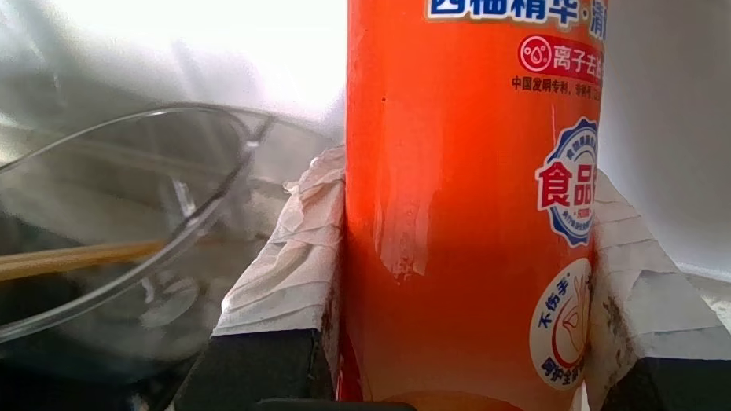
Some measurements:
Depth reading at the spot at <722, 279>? ~203 millimeters.
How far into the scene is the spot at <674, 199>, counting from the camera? ~192 millimeters.
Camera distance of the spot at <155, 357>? ~289 millimeters.
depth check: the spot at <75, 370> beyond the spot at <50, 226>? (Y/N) N.
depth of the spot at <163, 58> ~309 millimeters.
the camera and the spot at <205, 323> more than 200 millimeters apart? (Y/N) Y.
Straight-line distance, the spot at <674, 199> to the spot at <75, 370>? ~298 millimeters.
